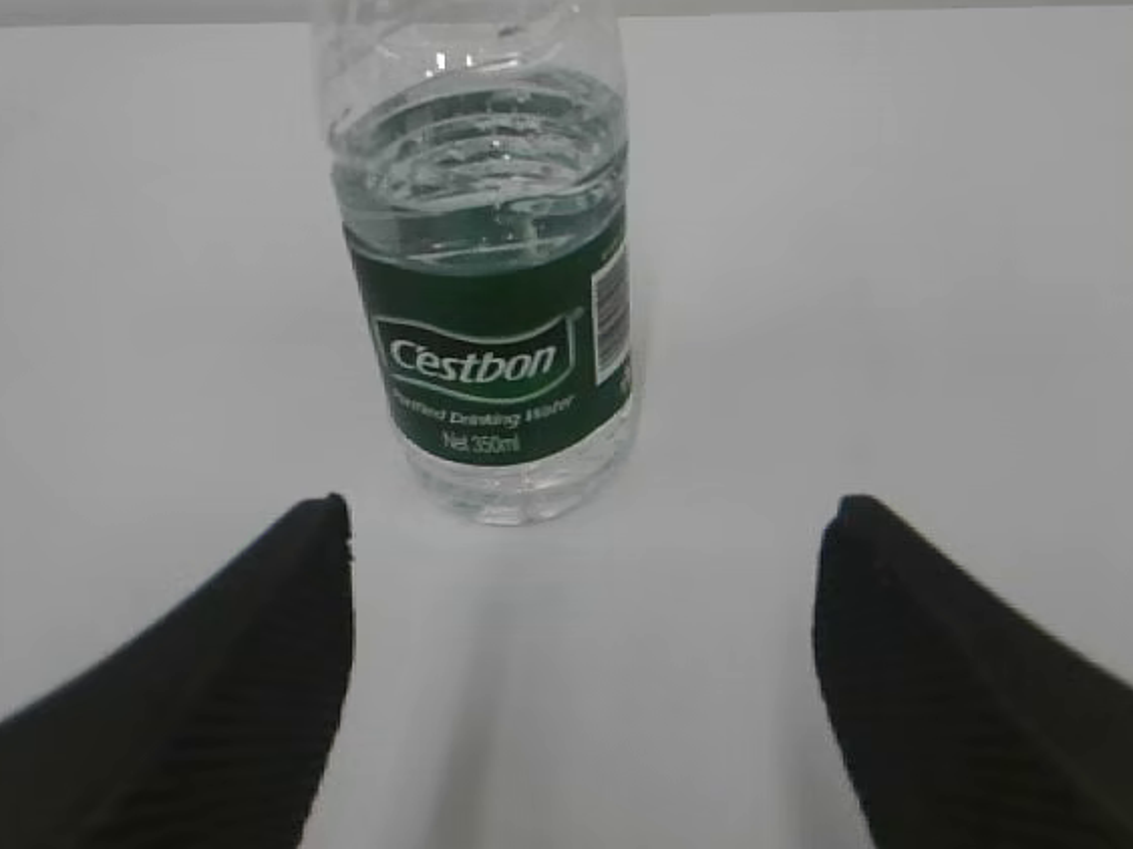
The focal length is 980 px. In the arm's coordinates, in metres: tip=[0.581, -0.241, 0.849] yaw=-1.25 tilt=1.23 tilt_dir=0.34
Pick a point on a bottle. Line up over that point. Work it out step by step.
Bottle: pixel (471, 83)
Going straight down, the gripper lands at: (604, 822)
Offset right in the picture ≈ -0.017 m
Offset up in the picture ≈ 0.091 m
Picture right, in the arm's axes = (cos(yaw), sin(yaw)) = (cos(-1.25), sin(-1.25)) = (0.315, -0.949)
Picture up, in the arm's axes = (-sin(yaw), cos(yaw)) = (0.949, 0.315)
Move = offset right × picture right + offset up × picture up = -0.017 × (0.315, -0.949) + 0.091 × (0.949, 0.315) = (0.081, 0.045) m
New position = tip + move = (0.581, -0.241) + (0.081, 0.045) = (0.662, -0.196) m
Length of the move = √(0.081² + 0.045²) = 0.093 m
Lined up already (within 0.02 m)? 0.093 ≥ 0.02, so no
